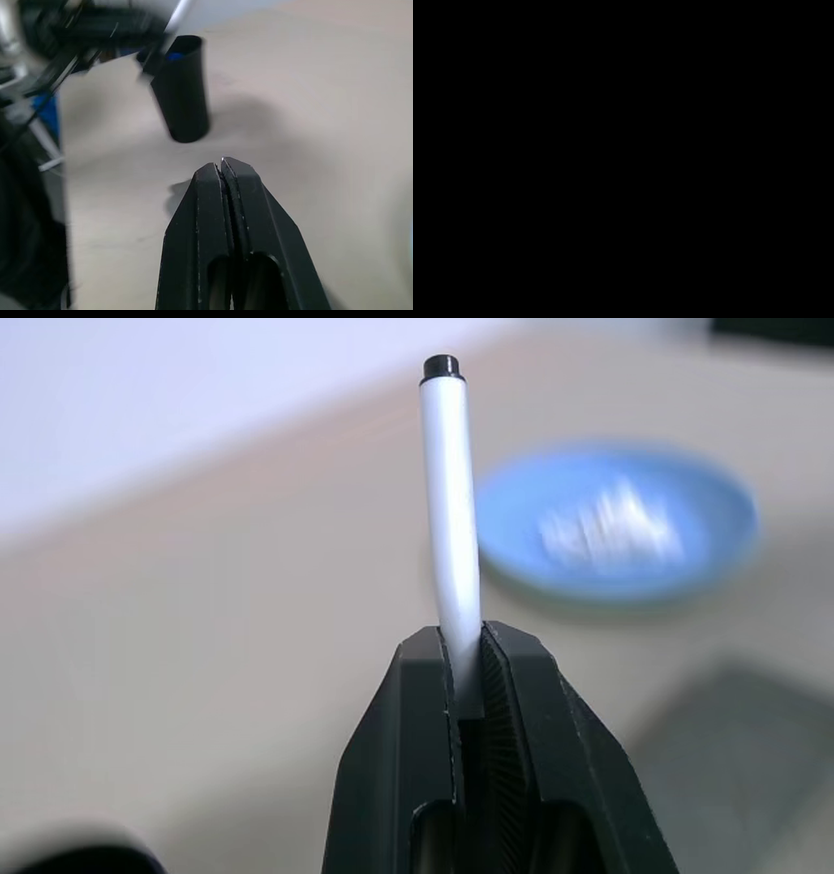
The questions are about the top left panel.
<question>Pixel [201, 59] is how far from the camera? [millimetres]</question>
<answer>It's about 313 millimetres away.</answer>
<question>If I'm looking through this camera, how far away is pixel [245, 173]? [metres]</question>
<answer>It's 0.079 metres away.</answer>
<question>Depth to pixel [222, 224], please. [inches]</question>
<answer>About 2.5 inches.</answer>
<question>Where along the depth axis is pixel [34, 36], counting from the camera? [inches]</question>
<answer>Maybe 7.6 inches.</answer>
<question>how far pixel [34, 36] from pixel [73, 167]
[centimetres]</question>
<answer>I get 22.2 centimetres.</answer>
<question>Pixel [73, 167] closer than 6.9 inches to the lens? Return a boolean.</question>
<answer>False</answer>
